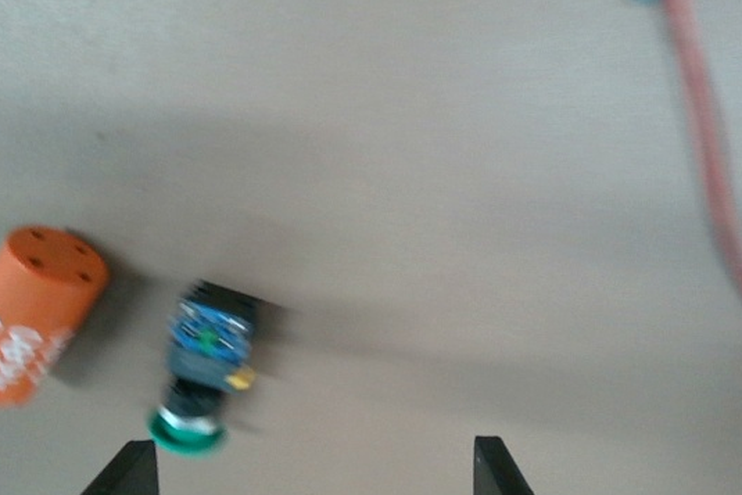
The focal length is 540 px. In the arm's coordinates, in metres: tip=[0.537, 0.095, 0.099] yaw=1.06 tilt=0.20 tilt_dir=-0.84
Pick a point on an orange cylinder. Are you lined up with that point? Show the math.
Orange cylinder: pixel (38, 290)
Spot straight below the gripper: (345, 311)
Error right in the image ~ -0.131 m
Error up in the image ~ 0.025 m
Image right, in the arm's axes = (cos(yaw), sin(yaw)) = (cos(1.06), sin(1.06)) = (0.489, 0.872)
Image up, in the arm's axes = (-sin(yaw), cos(yaw)) = (-0.872, 0.489)
Move = error right * image right + error up * image up = -0.131 * (0.489, 0.872) + 0.025 * (-0.872, 0.489) = (-0.086, -0.102) m
Target = tip + move = (0.537, 0.095) + (-0.086, -0.102) = (0.451, -0.007) m
Distance to move = sqrt((-0.086)**2 + (-0.102)**2) = 0.133 m
Lined up (within 0.02 m)? 0.133 >= 0.02, so no
